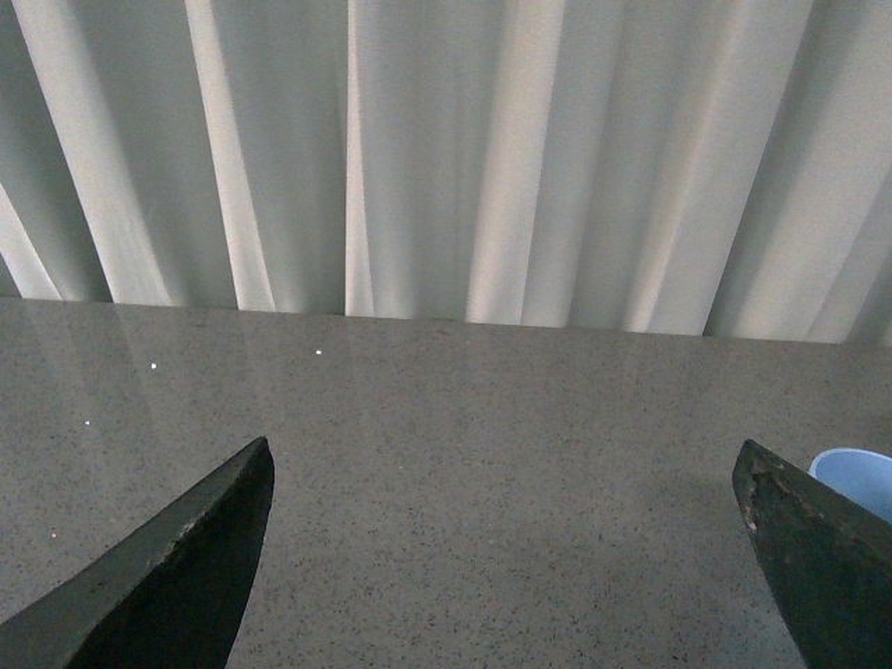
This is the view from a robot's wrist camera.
How far would the fingers have to move in a straight line to touch the blue cup in inches? Leave out the unit.
14.5
